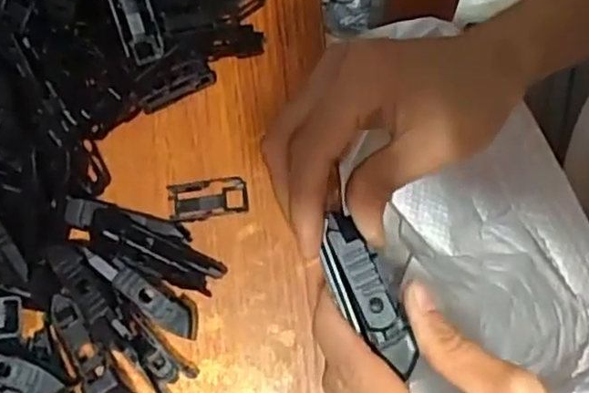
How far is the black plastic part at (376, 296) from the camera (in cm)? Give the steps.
Endpoints: (327, 214), (407, 381)
Physical size ~ 7.0 cm
Size in pixels = sqrt((407 - 327)**2 + (381 - 214)**2) = 185 px
Focal length ~ 670 px
Distance from the camera = focal length * physical size / size in pixels = 670 * 7.0 / 185 = 25.4 cm
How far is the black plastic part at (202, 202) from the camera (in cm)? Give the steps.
Endpoints: (171, 204), (248, 193)
Physical size ~ 4.1 cm
Size in pixels = sqrt((248 - 171)**2 + (204 - 193)**2) = 78 px
Distance from the camera = focal length * physical size / size in pixels = 670 * 4.1 / 78 = 35.2 cm
